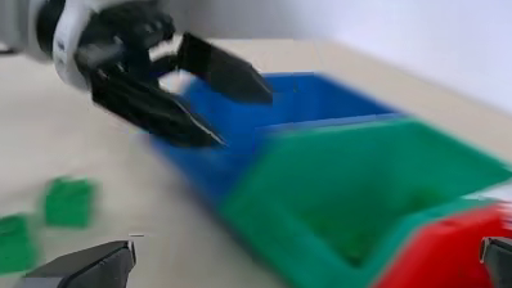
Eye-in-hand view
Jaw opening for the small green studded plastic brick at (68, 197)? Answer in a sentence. I'd say 3.1 cm.
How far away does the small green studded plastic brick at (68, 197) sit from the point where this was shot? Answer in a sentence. The depth is 33.3 cm.
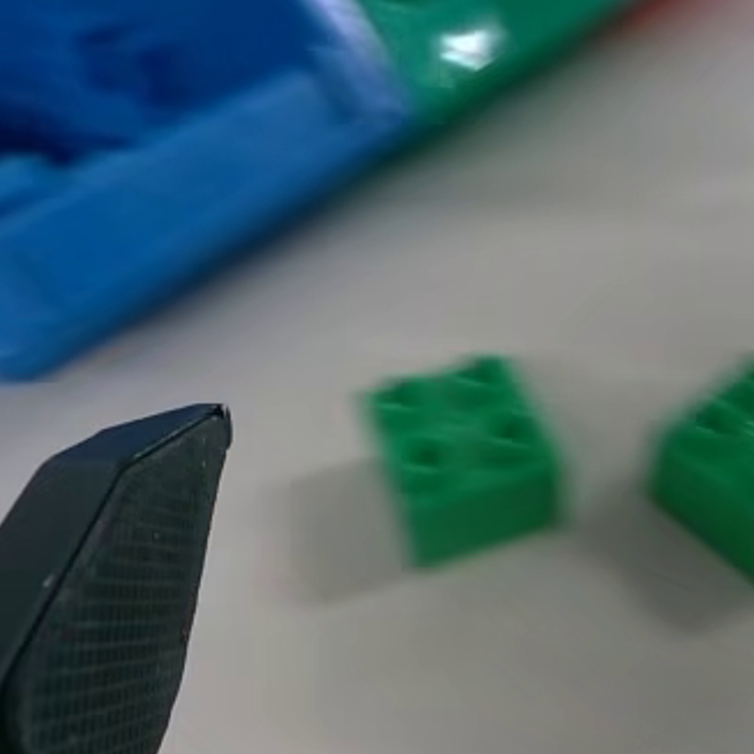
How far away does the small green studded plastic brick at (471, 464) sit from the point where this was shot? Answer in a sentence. The depth is 16.4 cm.
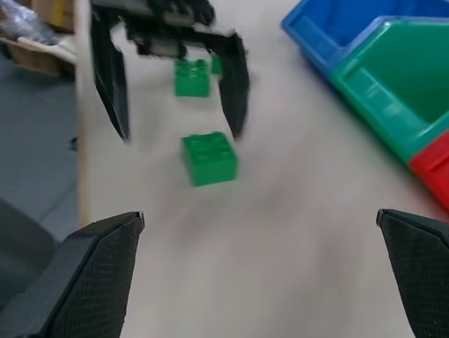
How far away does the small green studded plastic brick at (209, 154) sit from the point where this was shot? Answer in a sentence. The depth is 23.1 cm.
